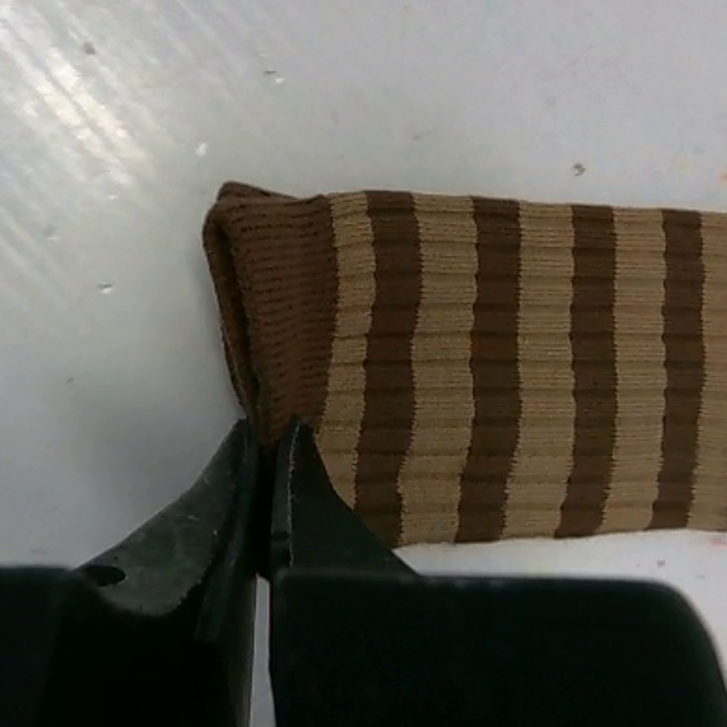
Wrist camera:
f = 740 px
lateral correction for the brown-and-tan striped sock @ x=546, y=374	right
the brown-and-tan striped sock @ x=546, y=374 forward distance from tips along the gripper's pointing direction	22 mm
